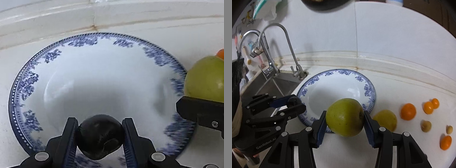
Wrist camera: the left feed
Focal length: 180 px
- Before the grasp: does the dark plum located at (x=99, y=138) fit within a 2 inches grip aperture? Reply YES or NO.
- YES
- Please tell me whether the dark plum located at (x=99, y=138) or the blue-patterned white plate located at (x=102, y=60) is farther from the camera.
- the blue-patterned white plate
